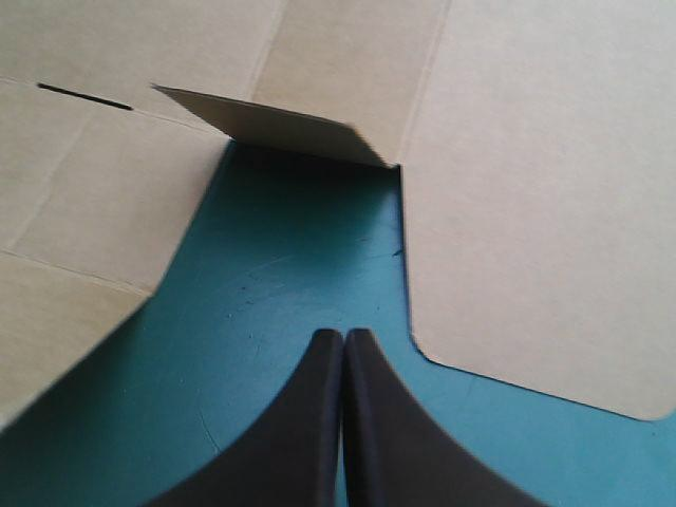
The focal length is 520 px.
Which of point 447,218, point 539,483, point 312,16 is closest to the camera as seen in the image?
point 539,483

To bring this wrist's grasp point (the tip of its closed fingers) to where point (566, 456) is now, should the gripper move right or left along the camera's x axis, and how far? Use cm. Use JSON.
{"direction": "right", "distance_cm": 9.7}

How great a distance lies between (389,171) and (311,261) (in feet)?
0.230

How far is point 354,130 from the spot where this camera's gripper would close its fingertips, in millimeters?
124

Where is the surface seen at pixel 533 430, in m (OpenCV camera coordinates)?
(0.086, 0.088, 0.230)

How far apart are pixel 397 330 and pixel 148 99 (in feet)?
0.640

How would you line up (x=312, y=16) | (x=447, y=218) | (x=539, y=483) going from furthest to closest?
(x=312, y=16)
(x=447, y=218)
(x=539, y=483)

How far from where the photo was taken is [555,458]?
0.224 meters

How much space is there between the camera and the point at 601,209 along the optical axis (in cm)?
28.5

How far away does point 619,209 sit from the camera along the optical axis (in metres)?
0.285

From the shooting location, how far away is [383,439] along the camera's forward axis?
7.5 centimetres

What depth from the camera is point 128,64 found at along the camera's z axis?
1.046 feet

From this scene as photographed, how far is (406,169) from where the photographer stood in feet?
0.959

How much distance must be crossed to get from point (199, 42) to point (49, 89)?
3.61 inches

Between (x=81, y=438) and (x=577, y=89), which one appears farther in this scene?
(x=577, y=89)

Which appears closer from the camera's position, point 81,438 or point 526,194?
point 81,438

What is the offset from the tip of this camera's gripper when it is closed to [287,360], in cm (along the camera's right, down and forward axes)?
(-2.4, 2.8, 11.7)

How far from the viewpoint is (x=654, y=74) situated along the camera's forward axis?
334mm

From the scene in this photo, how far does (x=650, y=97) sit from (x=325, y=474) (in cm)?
34.2

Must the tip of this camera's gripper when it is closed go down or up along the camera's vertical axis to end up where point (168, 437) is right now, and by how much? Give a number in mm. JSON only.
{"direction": "down", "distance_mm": 56}

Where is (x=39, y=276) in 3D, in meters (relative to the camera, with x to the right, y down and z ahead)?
(-0.138, 0.022, 0.244)

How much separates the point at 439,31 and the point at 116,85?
0.676 ft

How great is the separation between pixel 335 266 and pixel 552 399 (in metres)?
0.116

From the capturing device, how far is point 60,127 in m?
0.295

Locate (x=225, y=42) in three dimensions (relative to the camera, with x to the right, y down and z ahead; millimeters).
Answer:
(-70, -118, 331)

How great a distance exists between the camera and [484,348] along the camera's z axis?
24.6 cm
